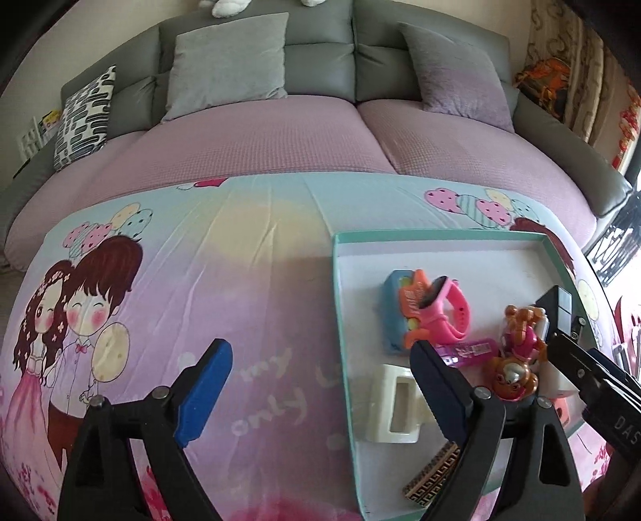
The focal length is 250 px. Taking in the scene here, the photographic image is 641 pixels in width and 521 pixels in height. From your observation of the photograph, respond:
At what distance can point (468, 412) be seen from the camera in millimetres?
60

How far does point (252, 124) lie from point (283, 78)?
1.005 ft

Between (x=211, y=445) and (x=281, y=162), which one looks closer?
(x=211, y=445)

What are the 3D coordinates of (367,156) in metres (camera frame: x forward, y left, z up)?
(0.393, -0.085, 0.211)

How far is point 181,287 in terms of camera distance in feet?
0.698

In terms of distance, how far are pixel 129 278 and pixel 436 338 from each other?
0.302 m

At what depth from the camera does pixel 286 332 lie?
193 mm

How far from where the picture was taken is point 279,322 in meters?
0.198

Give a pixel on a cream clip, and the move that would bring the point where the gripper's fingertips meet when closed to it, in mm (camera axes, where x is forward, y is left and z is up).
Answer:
(395, 405), offset (7, -49, -48)

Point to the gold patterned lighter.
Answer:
[433, 477]

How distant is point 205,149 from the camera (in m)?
0.397

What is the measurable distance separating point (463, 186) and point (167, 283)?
0.418 meters

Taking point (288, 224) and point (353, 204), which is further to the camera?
point (353, 204)

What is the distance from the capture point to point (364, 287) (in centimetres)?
21.3

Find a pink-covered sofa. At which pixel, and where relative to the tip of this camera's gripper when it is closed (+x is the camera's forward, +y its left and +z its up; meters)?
[321, 132], offset (0.299, -0.004, 0.318)

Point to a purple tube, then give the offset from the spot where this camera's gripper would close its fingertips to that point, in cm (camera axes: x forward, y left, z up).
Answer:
[469,349], offset (2.3, -11.2, -2.0)

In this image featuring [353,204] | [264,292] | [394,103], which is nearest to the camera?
[264,292]

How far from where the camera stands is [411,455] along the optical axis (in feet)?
0.434

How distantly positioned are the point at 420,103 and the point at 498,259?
2.254 ft

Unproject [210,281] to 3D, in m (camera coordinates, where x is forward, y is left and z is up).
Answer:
(0.217, 0.102, -0.006)

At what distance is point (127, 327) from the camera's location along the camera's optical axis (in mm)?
186
